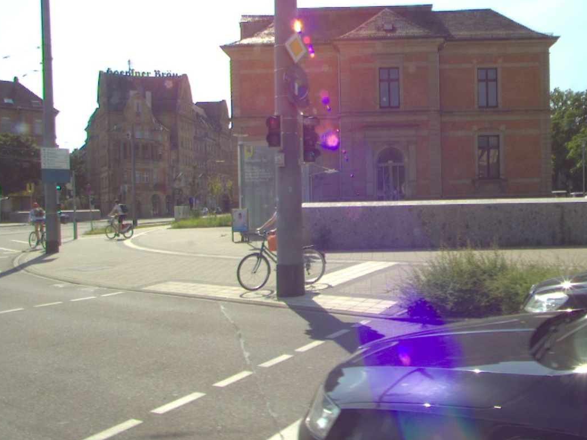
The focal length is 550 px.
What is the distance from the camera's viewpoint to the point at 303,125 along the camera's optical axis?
382 inches

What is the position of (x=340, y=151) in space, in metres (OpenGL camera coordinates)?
(3.06, 4.11, -34.08)

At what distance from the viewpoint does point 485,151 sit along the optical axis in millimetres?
37769

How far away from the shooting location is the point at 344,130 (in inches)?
1312

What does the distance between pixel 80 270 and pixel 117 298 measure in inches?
215

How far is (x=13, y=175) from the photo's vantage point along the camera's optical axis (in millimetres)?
80797

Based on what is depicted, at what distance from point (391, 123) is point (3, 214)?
205 feet

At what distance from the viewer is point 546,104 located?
1265 inches

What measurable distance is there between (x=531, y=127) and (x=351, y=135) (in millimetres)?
11243

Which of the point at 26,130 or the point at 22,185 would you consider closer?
the point at 22,185

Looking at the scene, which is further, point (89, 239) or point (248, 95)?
point (248, 95)

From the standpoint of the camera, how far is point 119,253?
19393 millimetres

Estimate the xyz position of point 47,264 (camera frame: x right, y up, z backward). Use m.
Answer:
(-7.15, -1.27, -17.21)

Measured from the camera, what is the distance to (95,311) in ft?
30.8

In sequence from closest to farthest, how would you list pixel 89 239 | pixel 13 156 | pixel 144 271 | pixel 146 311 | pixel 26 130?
pixel 146 311
pixel 144 271
pixel 89 239
pixel 13 156
pixel 26 130

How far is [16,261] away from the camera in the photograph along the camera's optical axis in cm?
1890

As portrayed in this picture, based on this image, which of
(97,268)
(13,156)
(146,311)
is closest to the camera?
(146,311)

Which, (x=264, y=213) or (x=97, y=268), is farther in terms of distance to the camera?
(x=264, y=213)

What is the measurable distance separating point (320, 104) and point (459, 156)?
928cm

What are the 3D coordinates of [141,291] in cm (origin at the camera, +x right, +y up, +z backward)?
(-307, -140, -1178)

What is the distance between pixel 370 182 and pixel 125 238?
563 inches

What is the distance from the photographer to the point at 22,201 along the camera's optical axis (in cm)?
8484

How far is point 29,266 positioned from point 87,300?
7769 millimetres
